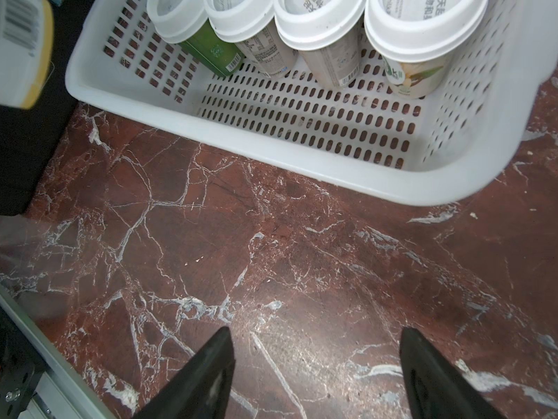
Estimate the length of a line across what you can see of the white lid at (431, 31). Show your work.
Real size ≈ 6.4 cm
Endpoints: (366, 31), (473, 31)
Apparent size = 473 − 366 = 107 px
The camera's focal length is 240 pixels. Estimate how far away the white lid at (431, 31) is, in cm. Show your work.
Distance from the camera = focal length × real size / apparent size = 240 × 6.4 / 107 = 14.4 cm
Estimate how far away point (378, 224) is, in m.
0.204
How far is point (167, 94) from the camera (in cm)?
27.9
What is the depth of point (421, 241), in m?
0.190
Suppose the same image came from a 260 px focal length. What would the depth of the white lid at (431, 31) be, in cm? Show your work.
Distance from the camera = focal length × real size / apparent size = 260 × 6.4 / 107 = 15.6 cm
